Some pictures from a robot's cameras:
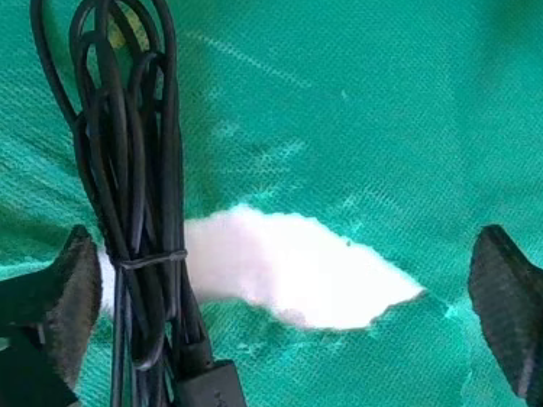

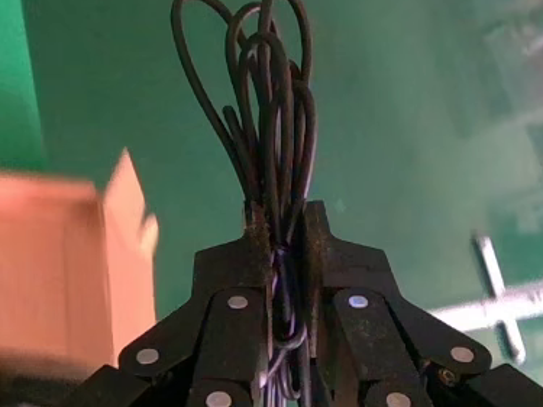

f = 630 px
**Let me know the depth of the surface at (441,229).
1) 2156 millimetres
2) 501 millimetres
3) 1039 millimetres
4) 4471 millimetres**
1

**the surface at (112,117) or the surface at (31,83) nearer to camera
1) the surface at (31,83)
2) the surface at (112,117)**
1

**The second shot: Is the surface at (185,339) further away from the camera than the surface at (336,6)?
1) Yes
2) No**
2

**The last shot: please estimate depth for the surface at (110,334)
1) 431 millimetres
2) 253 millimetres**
1

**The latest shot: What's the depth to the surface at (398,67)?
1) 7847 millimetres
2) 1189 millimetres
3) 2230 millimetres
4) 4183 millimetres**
3

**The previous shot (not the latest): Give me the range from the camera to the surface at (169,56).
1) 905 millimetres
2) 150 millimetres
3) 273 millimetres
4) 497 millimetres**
2

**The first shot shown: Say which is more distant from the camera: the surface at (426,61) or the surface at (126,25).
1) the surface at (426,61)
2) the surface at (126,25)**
1

